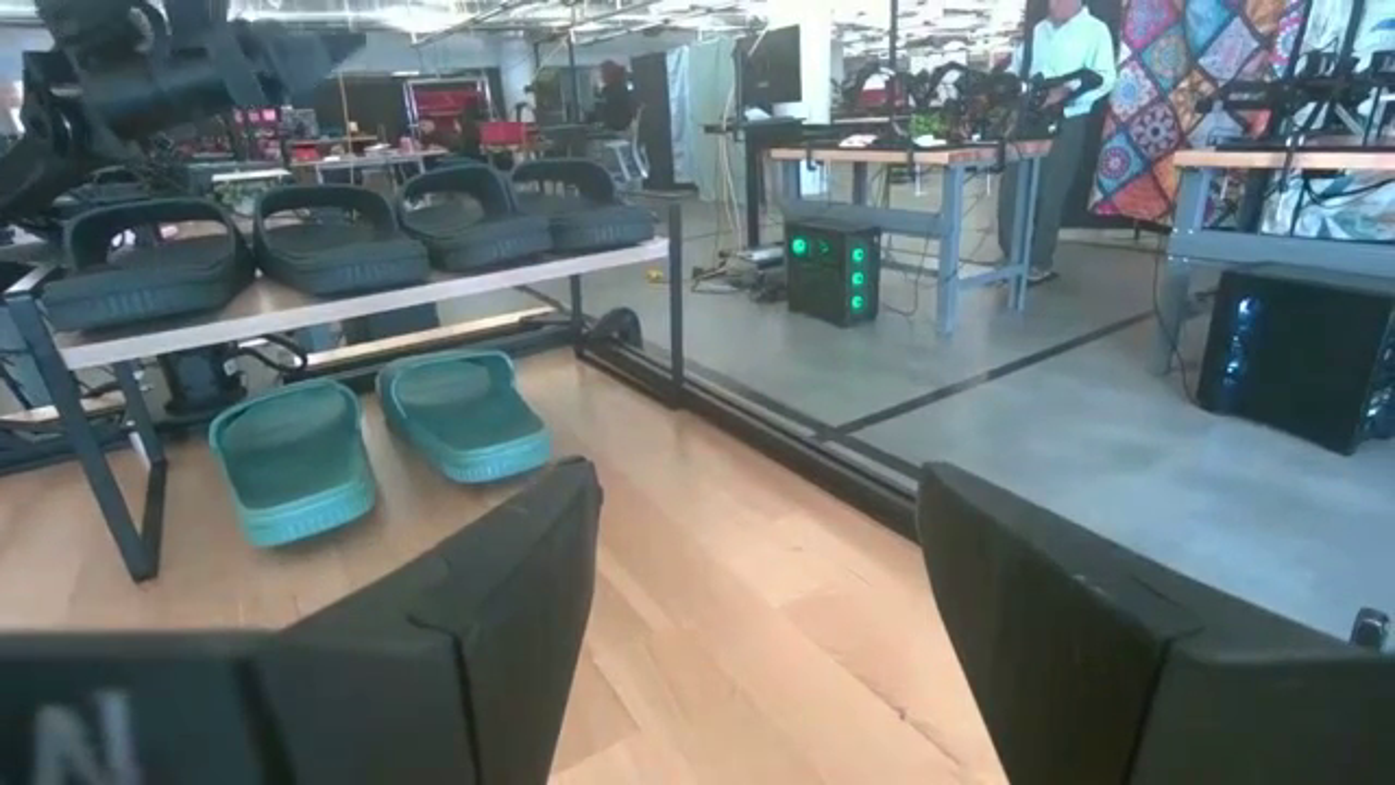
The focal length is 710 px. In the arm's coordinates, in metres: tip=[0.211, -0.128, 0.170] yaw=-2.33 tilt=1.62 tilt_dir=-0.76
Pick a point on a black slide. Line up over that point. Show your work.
Black slide: pixel (332, 254)
Going straight down, the gripper lands: below the picture
Error right in the picture ≈ -0.251 m
Error up in the picture ≈ 0.372 m
Picture right, in the arm's axes = (cos(yaw), sin(yaw)) = (cos(-2.33), sin(-2.33)) = (-0.688, -0.725)
Picture up, in the arm's axes = (-sin(yaw), cos(yaw)) = (0.725, -0.688)
Move = error right × picture right + error up × picture up = -0.251 × (-0.688, -0.725) + 0.372 × (0.725, -0.688) = (0.442, -0.074) m
Goal = tip + move = (0.211, -0.128) + (0.442, -0.074) = (0.653, -0.202) m
Length of the move = √(0.442² + (-0.074)²) = 0.448 m
Already lined up (within 0.02 m)? 0.448 ≥ 0.02, so no
